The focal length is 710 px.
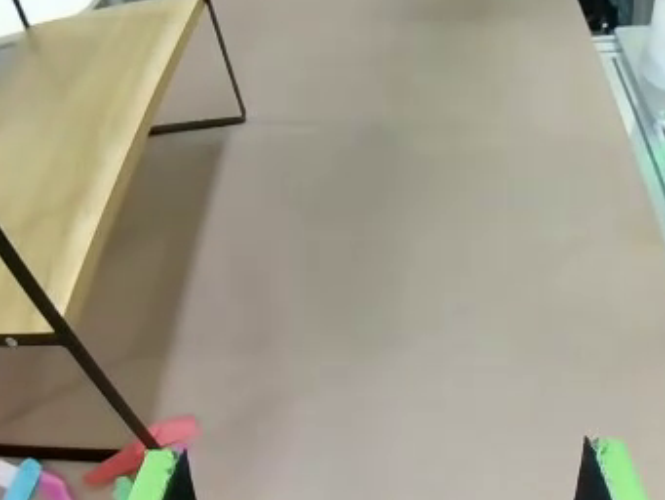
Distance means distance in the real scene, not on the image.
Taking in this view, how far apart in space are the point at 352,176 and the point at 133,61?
0.752 ft

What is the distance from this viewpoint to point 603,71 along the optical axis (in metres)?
0.717

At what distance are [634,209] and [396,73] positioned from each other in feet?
1.042

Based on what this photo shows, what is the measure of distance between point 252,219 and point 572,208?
0.948 feet

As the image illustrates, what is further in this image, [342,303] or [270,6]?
[270,6]

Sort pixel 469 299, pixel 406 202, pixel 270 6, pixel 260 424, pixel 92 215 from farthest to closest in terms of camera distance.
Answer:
pixel 270 6
pixel 406 202
pixel 469 299
pixel 260 424
pixel 92 215

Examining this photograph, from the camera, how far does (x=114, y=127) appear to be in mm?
507

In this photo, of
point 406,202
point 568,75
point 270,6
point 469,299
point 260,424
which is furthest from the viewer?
point 270,6

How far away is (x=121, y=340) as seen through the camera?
581mm

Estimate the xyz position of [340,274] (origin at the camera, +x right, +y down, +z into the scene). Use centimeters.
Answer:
(0.6, 2.0, 58.7)

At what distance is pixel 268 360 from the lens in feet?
1.773

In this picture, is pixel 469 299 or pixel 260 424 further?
pixel 469 299

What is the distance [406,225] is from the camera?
0.613 meters

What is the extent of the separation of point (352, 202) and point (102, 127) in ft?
0.780

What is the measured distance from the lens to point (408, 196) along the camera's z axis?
0.635 m

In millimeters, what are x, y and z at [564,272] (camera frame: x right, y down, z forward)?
(186, 18, 547)

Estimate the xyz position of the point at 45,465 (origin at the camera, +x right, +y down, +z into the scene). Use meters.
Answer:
(-0.226, 0.168, 0.507)

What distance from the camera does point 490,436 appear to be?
46.5 cm

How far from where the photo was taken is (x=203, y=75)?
0.846 meters

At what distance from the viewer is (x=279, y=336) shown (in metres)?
0.554

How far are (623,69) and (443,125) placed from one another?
0.405 m

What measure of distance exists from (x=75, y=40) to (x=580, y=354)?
527 millimetres

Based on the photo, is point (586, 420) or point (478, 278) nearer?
point (586, 420)
